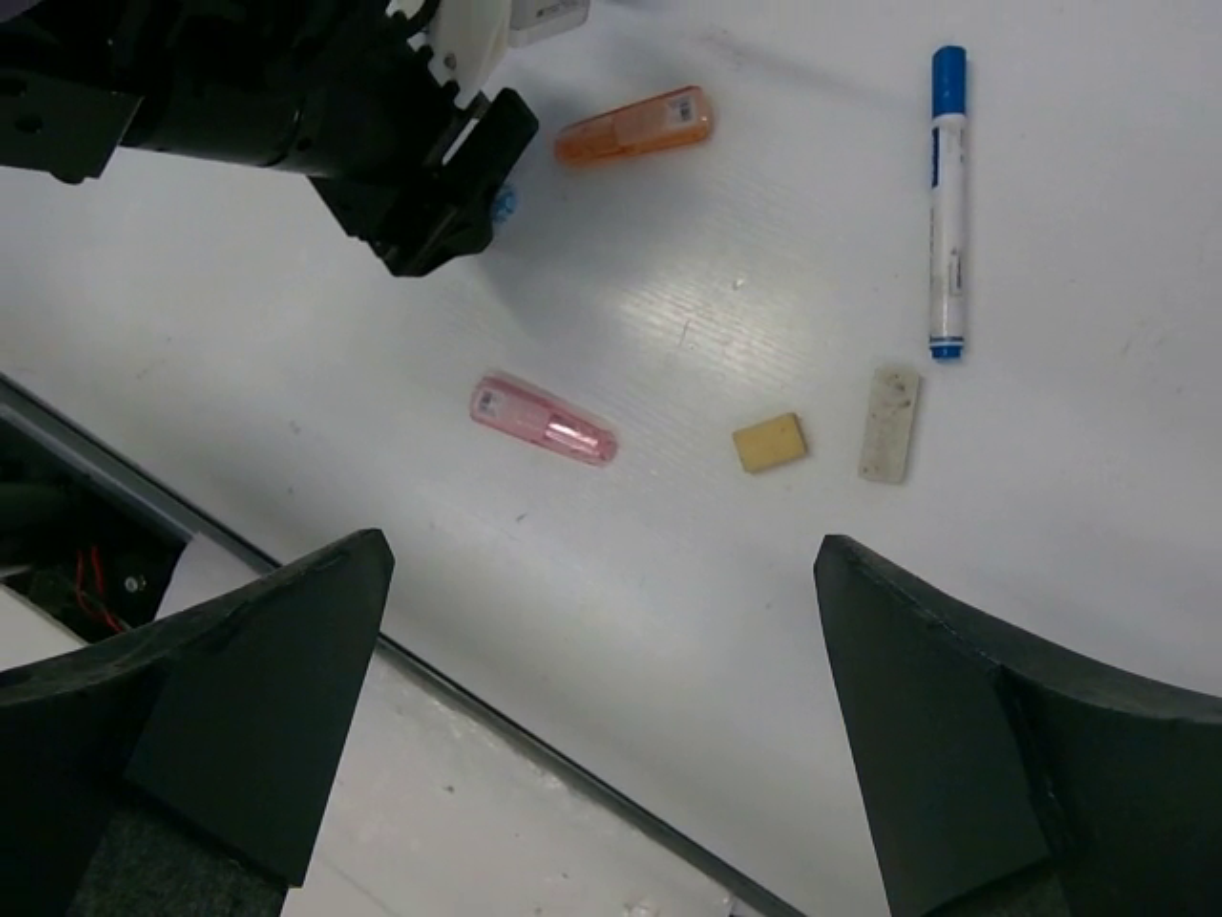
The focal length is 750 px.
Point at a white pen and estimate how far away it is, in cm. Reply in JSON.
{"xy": [948, 220], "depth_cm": 34.6}
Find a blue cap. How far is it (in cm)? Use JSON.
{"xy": [951, 58], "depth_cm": 34.2}
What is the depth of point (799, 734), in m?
0.39
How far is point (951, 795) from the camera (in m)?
0.09
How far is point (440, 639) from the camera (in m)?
0.45
